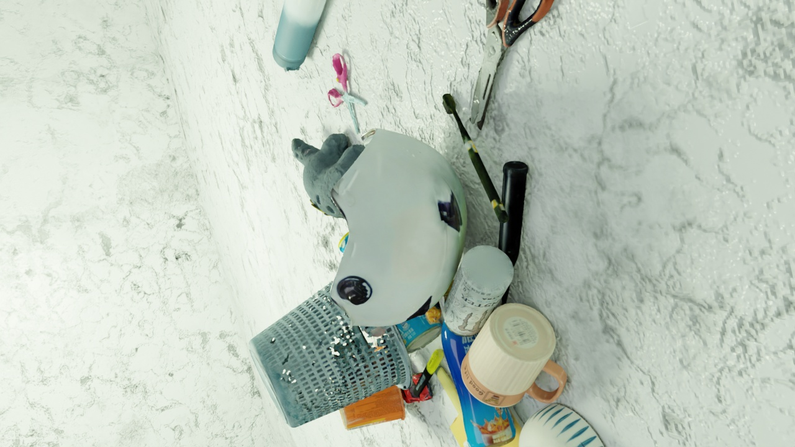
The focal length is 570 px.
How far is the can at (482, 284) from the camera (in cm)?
67.4
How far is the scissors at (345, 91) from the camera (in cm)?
94.2
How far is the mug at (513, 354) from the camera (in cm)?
66.3
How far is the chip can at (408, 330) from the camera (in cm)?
90.4
